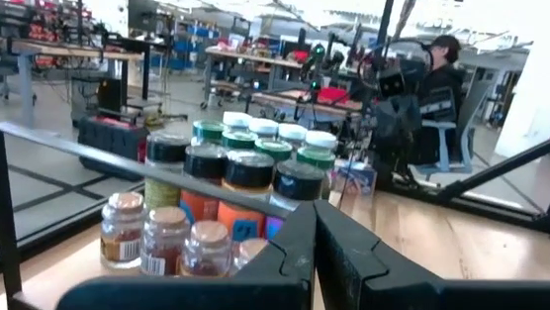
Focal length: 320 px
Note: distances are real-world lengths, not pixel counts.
<question>Say how far the spot at pixel (260, 221) is from the spot at pixel (366, 234). Use a full sentence.</question>
<answer>Measured point to point, the spot at pixel (260, 221) and the spot at pixel (366, 234) are 223mm apart.</answer>
<question>Camera-to-spot at pixel (206, 224) range? Use a full sentence.</question>
<answer>Looking through the camera, the spot at pixel (206, 224) is about 268mm away.</answer>
<question>Estimate the real-world distance between the spot at pixel (36, 289) and the spot at pixel (41, 217). Use a full sentence.</question>
<answer>From the spot at pixel (36, 289) to the spot at pixel (41, 217) it is 1920mm.</answer>
<question>Looking at this photo, would you say the spot at pixel (41, 217) is nearer to the camera than the spot at pixel (260, 221)? Yes or no?</question>
<answer>no</answer>
<question>If I'm looking through this camera, how far away is the spot at pixel (395, 61)? Use a full sentence.</question>
<answer>The spot at pixel (395, 61) lies at roughly 594mm from the camera.</answer>
<question>Please determine how far apart the spot at pixel (206, 224) and the spot at pixel (104, 126) are. Use a full sentence.</question>
<answer>The spot at pixel (104, 126) lies at a distance from the spot at pixel (206, 224) of about 2457mm.</answer>
<question>Tell me the distance from the viewpoint to the spot at pixel (36, 289). Use a full sentence.</question>
<answer>From where the picture was taken, the spot at pixel (36, 289) is about 248mm away.</answer>
